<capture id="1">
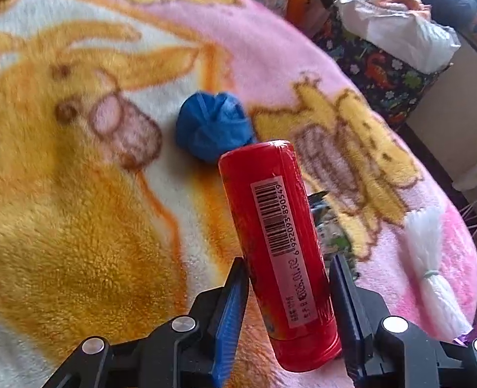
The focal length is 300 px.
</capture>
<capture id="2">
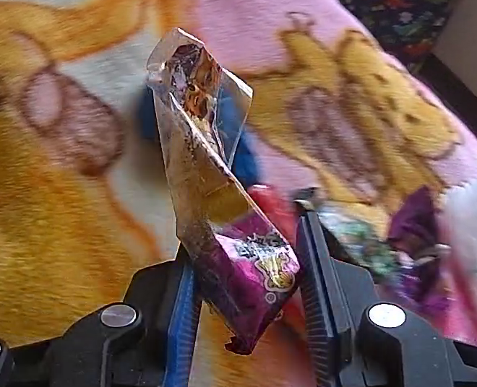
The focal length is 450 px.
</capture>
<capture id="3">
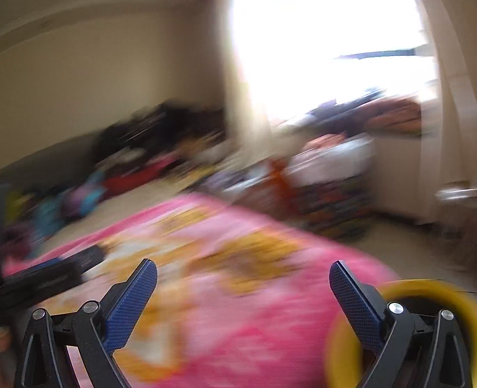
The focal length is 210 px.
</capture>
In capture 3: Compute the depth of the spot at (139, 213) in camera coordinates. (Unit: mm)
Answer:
The spot at (139, 213) sits about 832 mm away.
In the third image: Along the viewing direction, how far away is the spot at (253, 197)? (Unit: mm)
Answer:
The spot at (253, 197) sits about 1553 mm away.
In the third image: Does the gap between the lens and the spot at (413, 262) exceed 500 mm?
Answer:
Yes.
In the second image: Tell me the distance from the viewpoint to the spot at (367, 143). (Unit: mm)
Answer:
Its depth is about 318 mm.
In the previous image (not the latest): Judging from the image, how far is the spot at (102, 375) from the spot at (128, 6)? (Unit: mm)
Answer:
Around 285 mm, point to point.
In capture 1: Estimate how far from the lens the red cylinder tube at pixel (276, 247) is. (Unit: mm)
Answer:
About 105 mm from the camera.
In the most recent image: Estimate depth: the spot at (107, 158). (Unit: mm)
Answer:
Maybe 1540 mm.
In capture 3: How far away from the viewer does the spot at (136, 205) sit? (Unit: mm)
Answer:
Looks like 1040 mm.
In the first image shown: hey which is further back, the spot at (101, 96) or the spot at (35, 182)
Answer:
The more distant is the spot at (101, 96).
